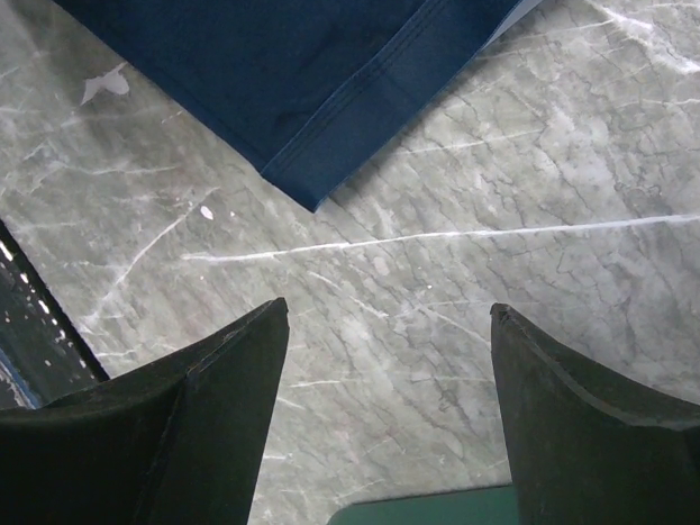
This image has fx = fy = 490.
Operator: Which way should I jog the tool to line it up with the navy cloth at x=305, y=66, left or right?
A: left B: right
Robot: A
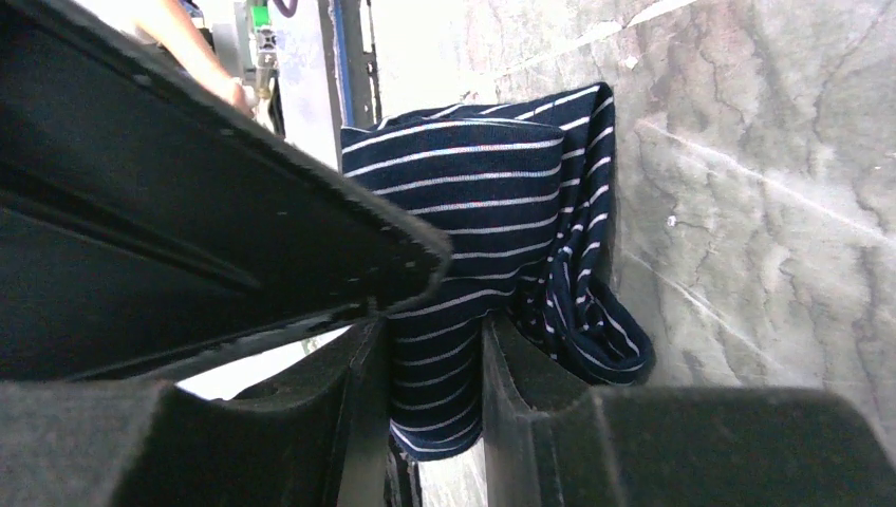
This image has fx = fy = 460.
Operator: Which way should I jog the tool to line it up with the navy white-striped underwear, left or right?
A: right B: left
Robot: A
